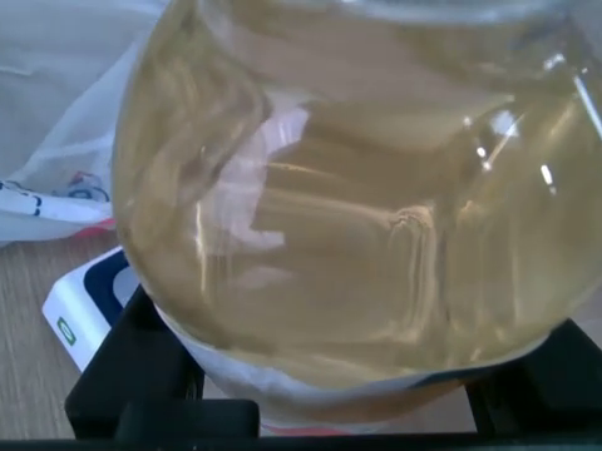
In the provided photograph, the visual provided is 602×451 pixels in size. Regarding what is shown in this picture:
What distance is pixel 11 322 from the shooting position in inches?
12.82

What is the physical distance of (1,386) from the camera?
305 millimetres

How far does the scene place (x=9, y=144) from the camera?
1.262 ft

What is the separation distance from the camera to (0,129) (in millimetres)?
385

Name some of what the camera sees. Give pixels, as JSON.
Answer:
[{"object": "scanner", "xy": [90, 312]}, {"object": "bottle", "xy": [361, 188]}]

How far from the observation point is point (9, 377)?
309 mm

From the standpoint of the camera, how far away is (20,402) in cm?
30.4
